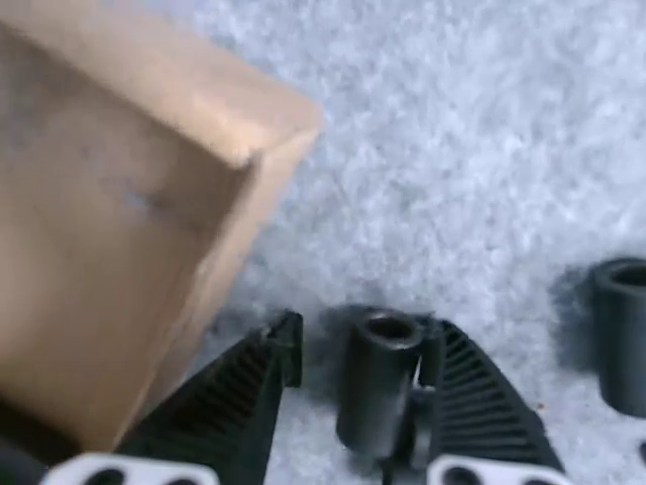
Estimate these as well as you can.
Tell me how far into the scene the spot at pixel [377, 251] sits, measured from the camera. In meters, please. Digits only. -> 0.109
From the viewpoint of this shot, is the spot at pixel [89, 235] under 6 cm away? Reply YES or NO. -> NO.
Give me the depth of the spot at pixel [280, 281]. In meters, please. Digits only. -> 0.113
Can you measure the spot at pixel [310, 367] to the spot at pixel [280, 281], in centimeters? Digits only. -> 2.6
